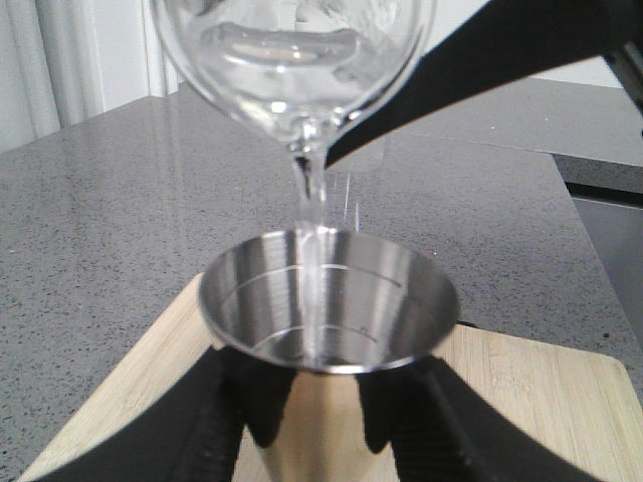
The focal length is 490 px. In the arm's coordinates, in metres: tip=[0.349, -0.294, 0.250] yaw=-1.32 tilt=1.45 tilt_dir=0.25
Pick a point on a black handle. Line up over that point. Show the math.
Black handle: at (512, 40)
Spot straight below the gripper: (320, 361)
Gap right in the image ≈ 0.035 m
Gap up in the image ≈ 0.014 m
Image right, in the arm's axes = (cos(yaw), sin(yaw)) = (cos(-1.32), sin(-1.32)) = (0.248, -0.969)
Image up, in the arm's axes = (-sin(yaw), cos(yaw)) = (0.969, 0.248)
Move = gap right × image right + gap up × image up = 0.035 × (0.248, -0.969) + 0.014 × (0.969, 0.248) = (0.022, -0.030) m
Target = tip + move = (0.349, -0.294) + (0.022, -0.030) = (0.371, -0.324) m
Length of the move = √(0.022² + (-0.030)²) = 0.037 m
Already lined up (within 0.02 m)? 0.037 ≥ 0.02, so no
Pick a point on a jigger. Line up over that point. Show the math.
Jigger: at (319, 419)
Spot straight below the gripper: (320, 361)
Gap right in the image ≈ 0.000 m
Gap up in the image ≈ -0.034 m
Image right, in the arm's axes = (cos(yaw), sin(yaw)) = (cos(-1.32), sin(-1.32)) = (0.248, -0.969)
Image up, in the arm's axes = (-sin(yaw), cos(yaw)) = (0.969, 0.248)
Move = gap right × image right + gap up × image up = 0.000 × (0.248, -0.969) + (-0.034) × (0.969, 0.248) = (-0.033, -0.008) m
Target = tip + move = (0.349, -0.294) + (-0.033, -0.008) = (0.316, -0.302) m
Length of the move = √((-0.033)² + (-0.008)²) = 0.034 m
Already lined up (within 0.02 m)? 0.034 ≥ 0.02, so no
